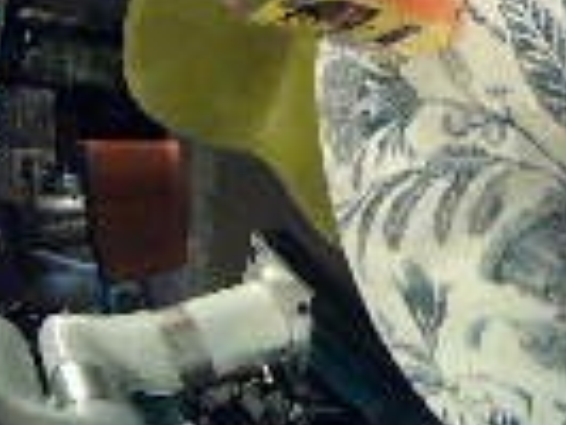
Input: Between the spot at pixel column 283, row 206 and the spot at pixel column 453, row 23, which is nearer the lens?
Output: spot at pixel column 453, row 23
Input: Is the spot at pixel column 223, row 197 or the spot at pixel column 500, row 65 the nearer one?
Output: spot at pixel column 500, row 65
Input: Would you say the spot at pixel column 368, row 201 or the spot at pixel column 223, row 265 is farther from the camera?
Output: spot at pixel column 223, row 265
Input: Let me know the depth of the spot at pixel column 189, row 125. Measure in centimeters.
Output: 81
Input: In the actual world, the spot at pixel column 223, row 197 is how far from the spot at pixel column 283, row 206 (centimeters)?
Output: 82
